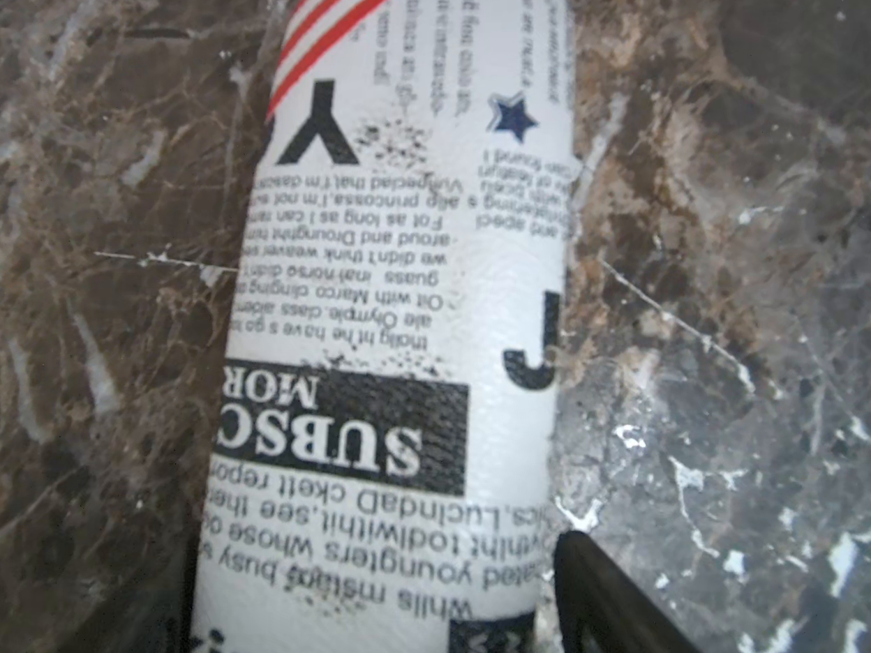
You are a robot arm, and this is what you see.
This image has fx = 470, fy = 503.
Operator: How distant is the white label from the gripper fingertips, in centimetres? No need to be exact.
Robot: 3
